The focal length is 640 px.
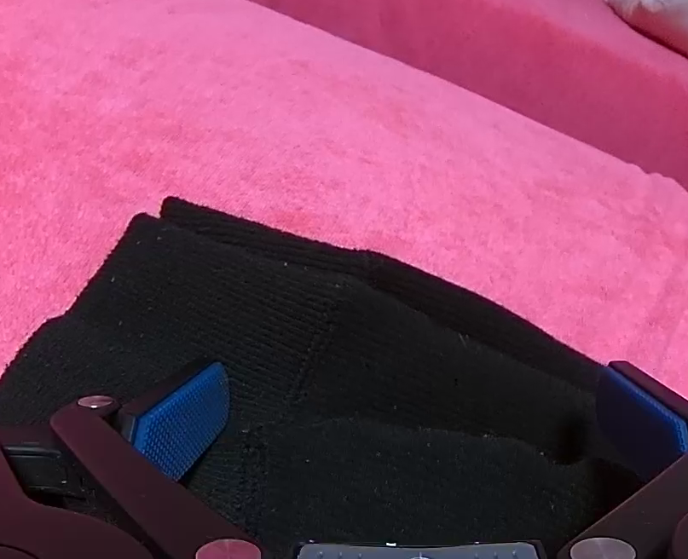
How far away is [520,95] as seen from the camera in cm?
73.0

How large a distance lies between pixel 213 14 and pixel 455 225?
0.573 feet

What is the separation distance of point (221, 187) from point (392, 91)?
129mm

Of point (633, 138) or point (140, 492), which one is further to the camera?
point (633, 138)

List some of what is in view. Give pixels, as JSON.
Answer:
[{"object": "black pants", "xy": [304, 320]}]

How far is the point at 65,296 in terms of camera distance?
0.175 metres

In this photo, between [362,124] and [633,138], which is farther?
[633,138]

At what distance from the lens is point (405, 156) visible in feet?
0.893

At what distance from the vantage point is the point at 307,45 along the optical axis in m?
0.321

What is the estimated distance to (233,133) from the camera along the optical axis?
0.245m

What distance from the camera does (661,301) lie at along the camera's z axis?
262 mm

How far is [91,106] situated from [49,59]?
0.038m

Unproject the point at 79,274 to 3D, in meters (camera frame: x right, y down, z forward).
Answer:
(-0.080, 0.000, 0.181)

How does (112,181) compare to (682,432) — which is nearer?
(682,432)

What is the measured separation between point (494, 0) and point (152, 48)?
0.553 metres

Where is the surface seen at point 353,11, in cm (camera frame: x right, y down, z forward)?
(0.7, -31.7, 71.3)

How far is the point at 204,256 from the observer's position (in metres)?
0.167

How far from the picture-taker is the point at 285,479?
139 mm
